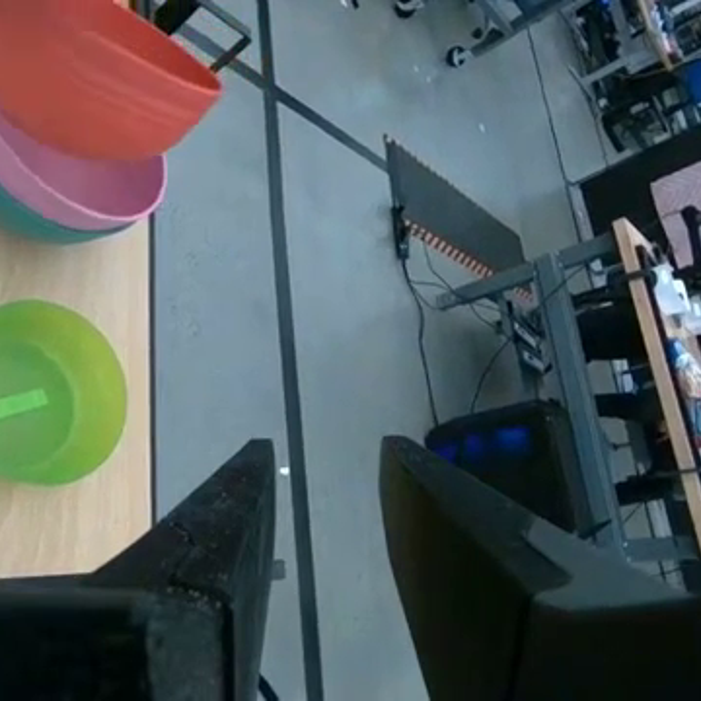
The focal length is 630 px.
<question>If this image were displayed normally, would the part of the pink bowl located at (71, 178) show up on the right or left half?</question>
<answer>Left</answer>
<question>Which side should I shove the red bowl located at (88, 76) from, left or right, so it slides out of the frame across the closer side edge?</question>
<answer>Right</answer>
